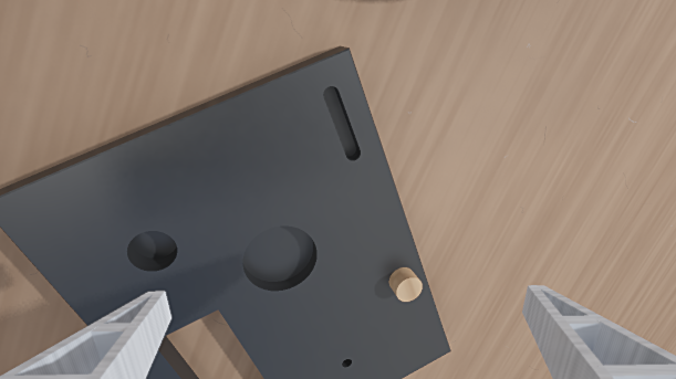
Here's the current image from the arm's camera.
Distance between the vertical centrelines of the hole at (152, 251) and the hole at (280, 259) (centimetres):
5 cm
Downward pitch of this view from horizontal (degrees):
63°
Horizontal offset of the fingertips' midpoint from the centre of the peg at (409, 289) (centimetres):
6 cm
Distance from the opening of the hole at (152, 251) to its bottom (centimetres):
1 cm
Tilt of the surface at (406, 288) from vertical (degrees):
90°
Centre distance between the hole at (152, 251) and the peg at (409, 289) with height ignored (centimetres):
10 cm
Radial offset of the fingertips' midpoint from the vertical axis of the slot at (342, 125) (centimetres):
3 cm
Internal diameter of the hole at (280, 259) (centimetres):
3 cm
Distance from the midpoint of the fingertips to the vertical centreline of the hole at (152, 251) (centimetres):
5 cm
